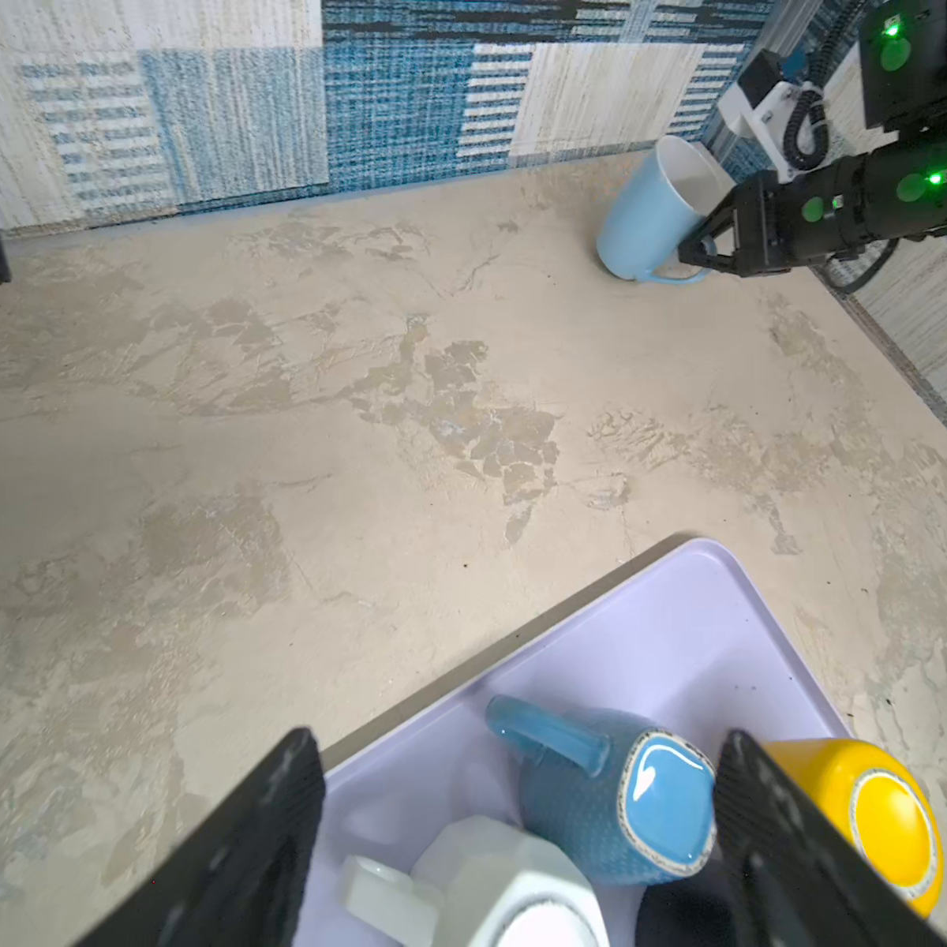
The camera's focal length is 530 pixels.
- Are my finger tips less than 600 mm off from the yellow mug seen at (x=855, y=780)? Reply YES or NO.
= YES
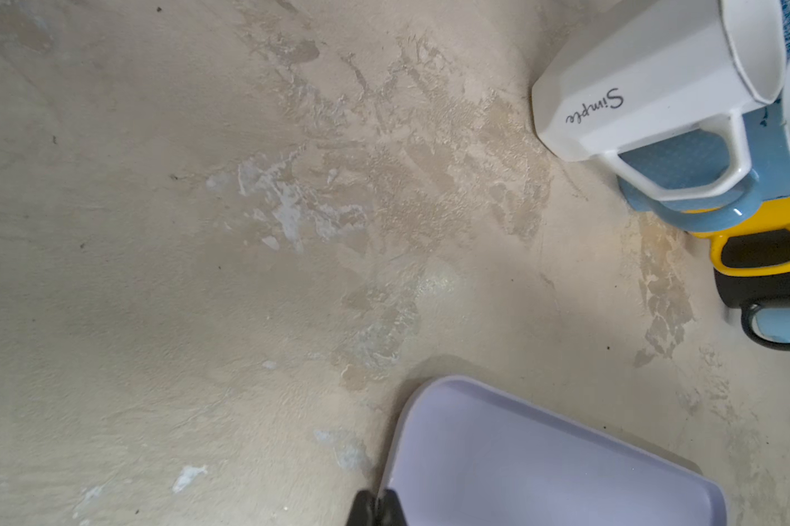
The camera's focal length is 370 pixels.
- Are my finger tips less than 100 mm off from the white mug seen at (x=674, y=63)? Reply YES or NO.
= NO
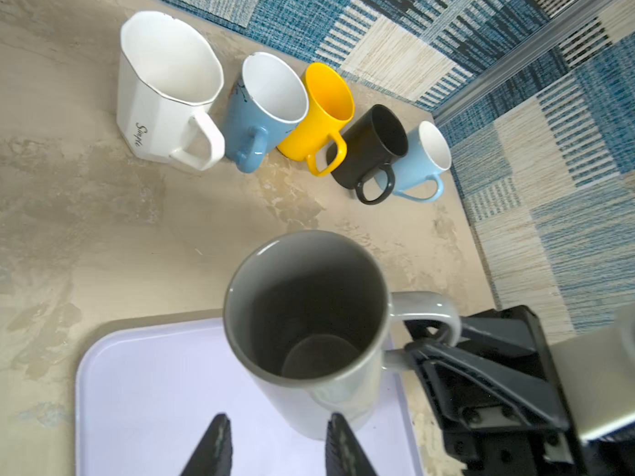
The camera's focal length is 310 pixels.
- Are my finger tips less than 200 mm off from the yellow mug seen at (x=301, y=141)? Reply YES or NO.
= NO
